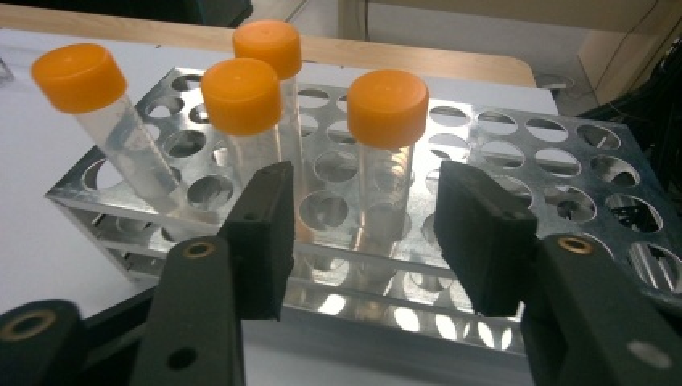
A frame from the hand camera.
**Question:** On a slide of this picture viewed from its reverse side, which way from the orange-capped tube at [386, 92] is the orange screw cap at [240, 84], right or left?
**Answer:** right

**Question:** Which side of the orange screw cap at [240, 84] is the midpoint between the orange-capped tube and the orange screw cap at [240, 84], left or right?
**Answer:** right

